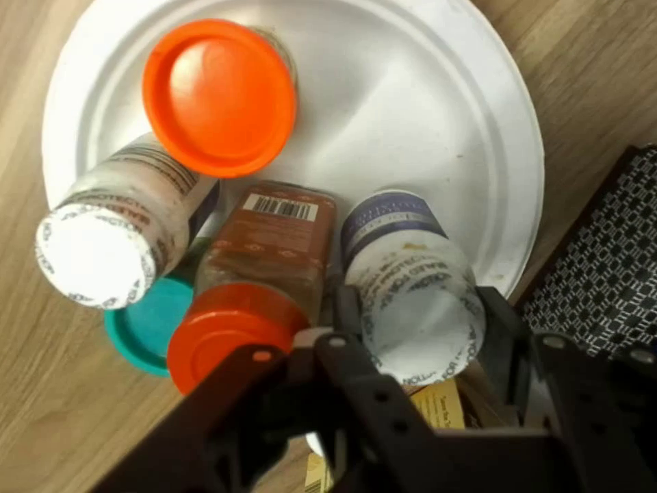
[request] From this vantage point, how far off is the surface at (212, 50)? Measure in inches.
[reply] 6 inches
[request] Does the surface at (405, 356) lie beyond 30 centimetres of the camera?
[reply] no
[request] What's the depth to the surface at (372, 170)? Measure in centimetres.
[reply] 23 centimetres
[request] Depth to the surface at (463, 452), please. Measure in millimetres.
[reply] 90 millimetres
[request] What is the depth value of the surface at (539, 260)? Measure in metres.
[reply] 0.24 metres
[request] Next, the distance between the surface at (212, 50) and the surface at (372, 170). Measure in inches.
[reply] 4 inches
